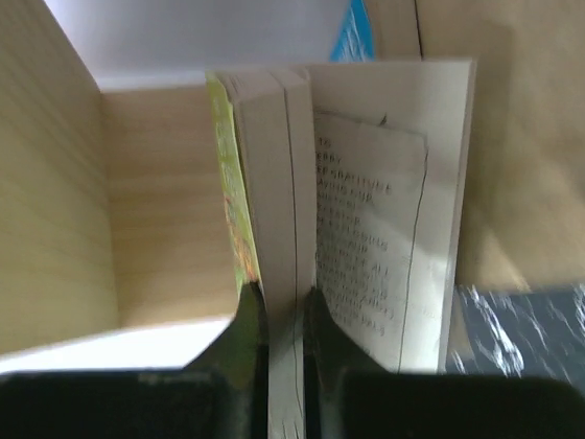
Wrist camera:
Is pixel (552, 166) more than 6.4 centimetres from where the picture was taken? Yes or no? yes
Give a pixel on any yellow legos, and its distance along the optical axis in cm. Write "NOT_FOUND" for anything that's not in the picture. NOT_FOUND
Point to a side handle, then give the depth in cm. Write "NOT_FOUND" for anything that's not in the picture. NOT_FOUND
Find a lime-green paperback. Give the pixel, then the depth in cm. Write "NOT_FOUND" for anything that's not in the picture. (279, 187), 11.6 centimetres
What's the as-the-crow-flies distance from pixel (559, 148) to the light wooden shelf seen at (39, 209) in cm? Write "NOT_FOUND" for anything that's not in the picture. 22.6
